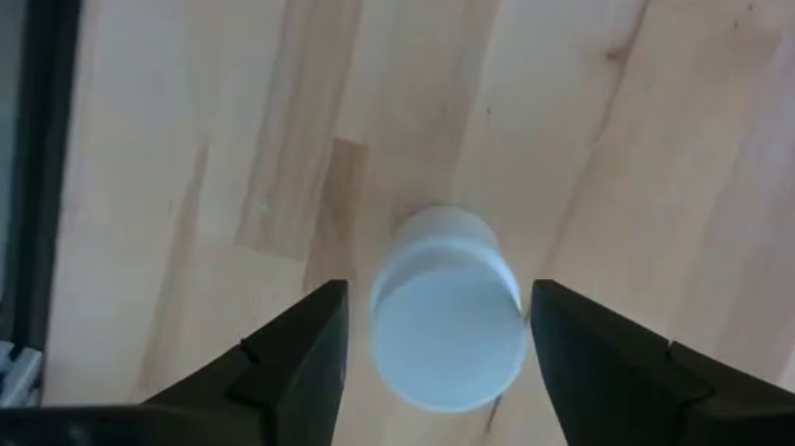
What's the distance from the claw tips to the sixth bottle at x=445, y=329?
0.7 cm
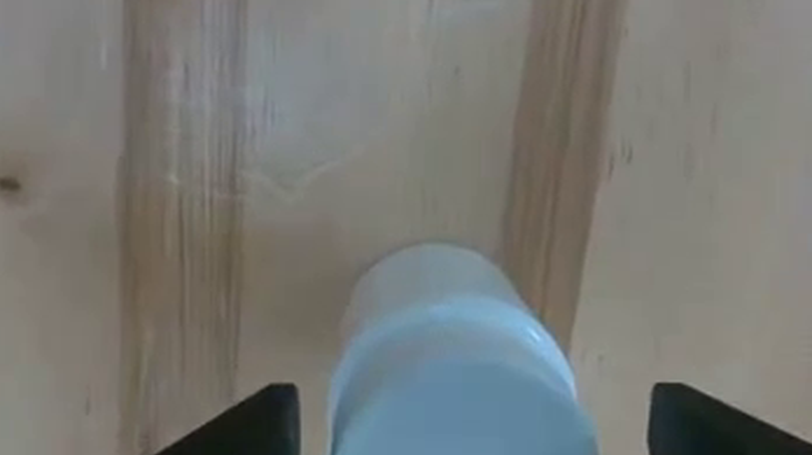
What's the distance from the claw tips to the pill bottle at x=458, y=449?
1.5 cm
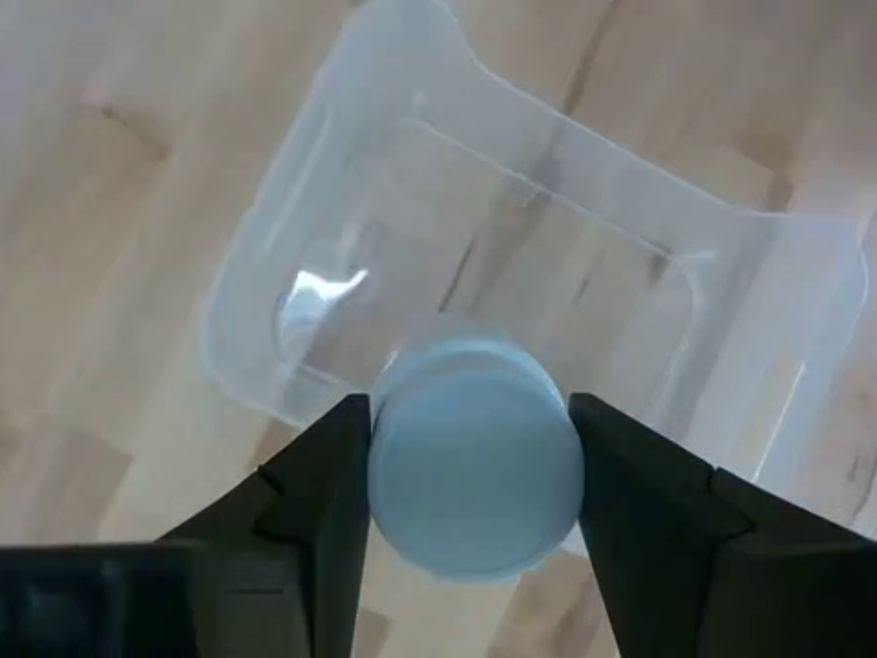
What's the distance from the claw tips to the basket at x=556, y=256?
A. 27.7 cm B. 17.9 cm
B
